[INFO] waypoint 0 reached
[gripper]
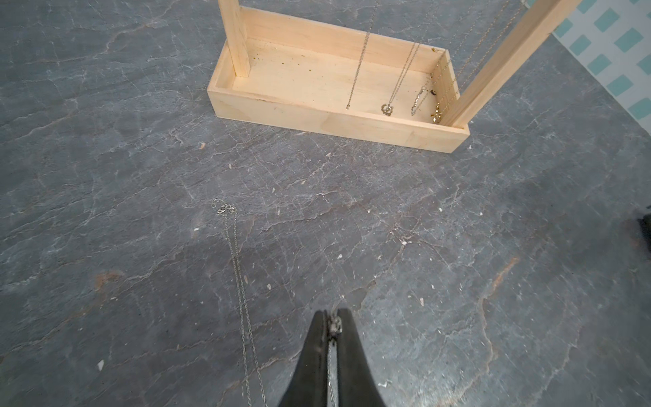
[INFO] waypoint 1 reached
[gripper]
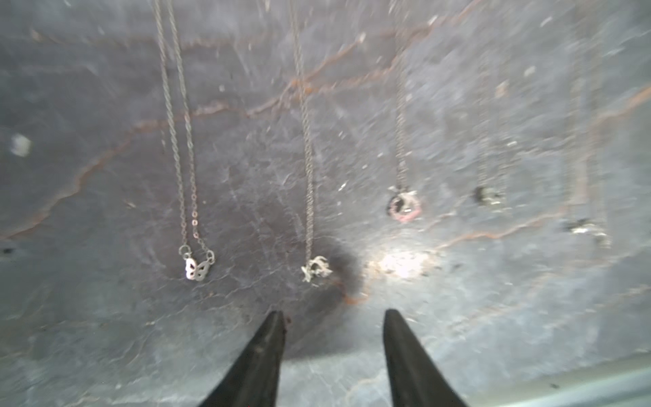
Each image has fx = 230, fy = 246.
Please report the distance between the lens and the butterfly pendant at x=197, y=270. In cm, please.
10.5 cm
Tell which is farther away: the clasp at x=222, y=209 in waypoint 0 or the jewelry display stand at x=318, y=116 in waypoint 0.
the jewelry display stand
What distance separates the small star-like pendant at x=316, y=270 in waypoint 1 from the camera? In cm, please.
11.4 cm
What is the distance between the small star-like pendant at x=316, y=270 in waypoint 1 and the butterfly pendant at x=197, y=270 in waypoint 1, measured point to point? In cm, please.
5.5 cm
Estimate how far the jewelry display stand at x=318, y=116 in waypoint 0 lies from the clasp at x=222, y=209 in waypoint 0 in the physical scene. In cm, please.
14.0 cm
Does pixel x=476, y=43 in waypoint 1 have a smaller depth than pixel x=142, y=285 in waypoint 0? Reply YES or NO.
YES
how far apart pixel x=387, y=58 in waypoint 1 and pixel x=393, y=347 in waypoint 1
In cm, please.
11.8 cm
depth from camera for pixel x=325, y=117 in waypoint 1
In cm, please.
11.0 cm
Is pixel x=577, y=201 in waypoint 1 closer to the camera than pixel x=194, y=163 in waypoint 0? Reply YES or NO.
YES
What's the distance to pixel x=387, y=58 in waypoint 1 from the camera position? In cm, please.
11.1 cm
